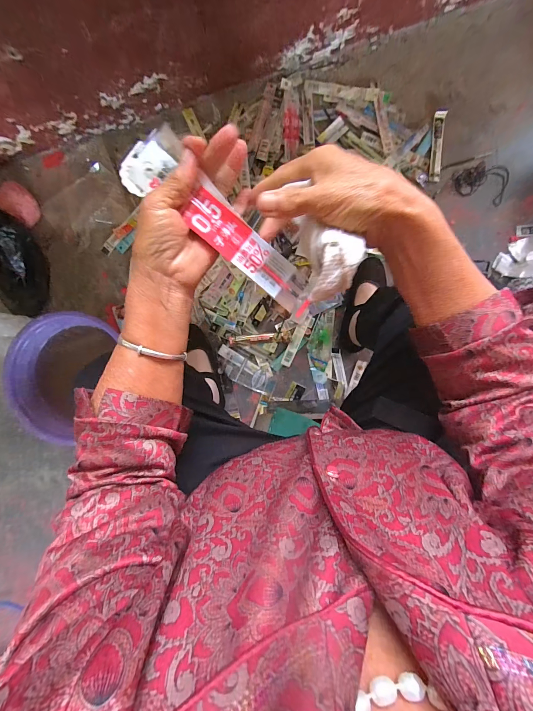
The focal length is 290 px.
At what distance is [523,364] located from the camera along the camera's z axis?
0.231 meters

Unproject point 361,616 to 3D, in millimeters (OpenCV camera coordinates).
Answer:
(40, 111, 124)

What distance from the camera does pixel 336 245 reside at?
0.736 feet

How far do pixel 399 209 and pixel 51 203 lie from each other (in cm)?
89.4

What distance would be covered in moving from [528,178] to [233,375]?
0.867 meters

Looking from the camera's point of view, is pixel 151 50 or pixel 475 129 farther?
pixel 475 129

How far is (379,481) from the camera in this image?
0.709 ft

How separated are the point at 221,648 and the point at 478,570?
13.1 centimetres

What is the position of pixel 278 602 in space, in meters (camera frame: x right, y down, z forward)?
(0.006, 0.126, 0.149)

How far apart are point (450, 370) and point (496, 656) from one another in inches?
8.06

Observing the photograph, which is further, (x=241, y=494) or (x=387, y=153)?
(x=387, y=153)

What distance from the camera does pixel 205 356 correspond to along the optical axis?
0.704m

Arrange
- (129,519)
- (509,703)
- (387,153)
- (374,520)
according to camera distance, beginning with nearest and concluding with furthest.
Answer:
(509,703)
(374,520)
(129,519)
(387,153)

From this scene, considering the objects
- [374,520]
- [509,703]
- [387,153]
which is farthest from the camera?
[387,153]

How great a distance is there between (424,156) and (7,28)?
2.783 feet

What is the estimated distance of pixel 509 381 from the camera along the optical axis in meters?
0.233

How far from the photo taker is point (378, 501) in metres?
0.202

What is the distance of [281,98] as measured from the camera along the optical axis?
0.708 m

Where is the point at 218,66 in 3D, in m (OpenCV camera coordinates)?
(-0.108, -0.646, 0.654)

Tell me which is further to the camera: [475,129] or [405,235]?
[475,129]

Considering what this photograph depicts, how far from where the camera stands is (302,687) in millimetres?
103

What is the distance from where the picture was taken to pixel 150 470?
0.264 metres

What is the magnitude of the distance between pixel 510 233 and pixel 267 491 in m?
0.881
